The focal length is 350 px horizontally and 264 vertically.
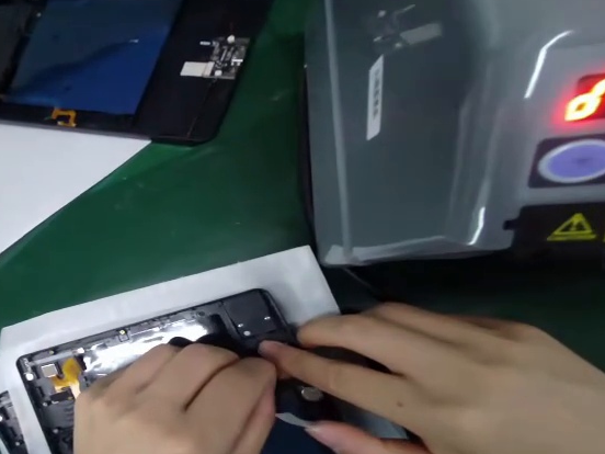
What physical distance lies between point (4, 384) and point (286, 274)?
193 mm

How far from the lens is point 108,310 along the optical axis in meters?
0.173

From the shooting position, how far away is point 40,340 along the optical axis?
0.161 meters

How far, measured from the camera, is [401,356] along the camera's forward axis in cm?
15.2

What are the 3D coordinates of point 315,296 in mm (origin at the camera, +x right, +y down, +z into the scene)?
(8, 48, 203)

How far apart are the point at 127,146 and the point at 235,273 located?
0.136 metres

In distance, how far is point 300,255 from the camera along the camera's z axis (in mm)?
205

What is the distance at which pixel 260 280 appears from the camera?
199 millimetres

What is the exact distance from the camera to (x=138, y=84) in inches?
9.77

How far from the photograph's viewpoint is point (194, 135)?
0.239m

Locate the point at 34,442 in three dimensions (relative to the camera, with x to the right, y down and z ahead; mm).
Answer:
(-143, 163, 140)

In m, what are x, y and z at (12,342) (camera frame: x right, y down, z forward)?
(-0.167, 0.089, 0.159)

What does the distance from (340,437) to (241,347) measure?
66 millimetres

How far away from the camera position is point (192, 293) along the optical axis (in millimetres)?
188

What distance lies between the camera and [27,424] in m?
0.143

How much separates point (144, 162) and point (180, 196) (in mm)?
42
